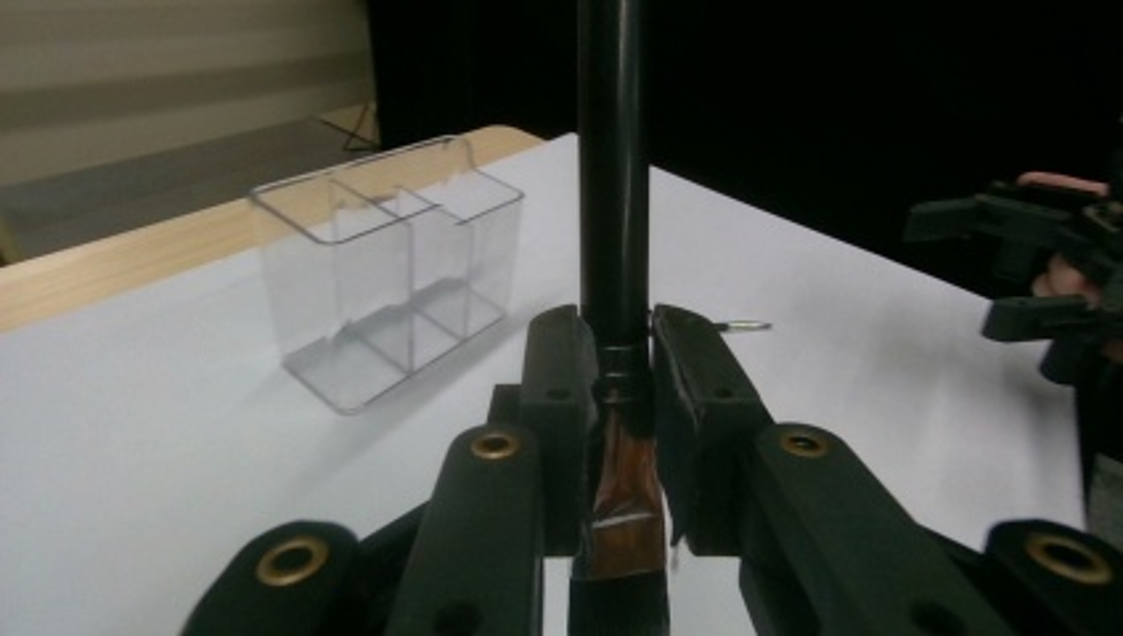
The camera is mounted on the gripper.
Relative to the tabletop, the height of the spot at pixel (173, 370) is 0.000m.
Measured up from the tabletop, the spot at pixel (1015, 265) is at 0.085m.
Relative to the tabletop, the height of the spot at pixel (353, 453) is 0.000m.
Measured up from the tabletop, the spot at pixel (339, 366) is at 0.033m.
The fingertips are 0.156m off the tabletop.
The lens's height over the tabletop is 0.229m.
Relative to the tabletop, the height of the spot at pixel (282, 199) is 0.093m.
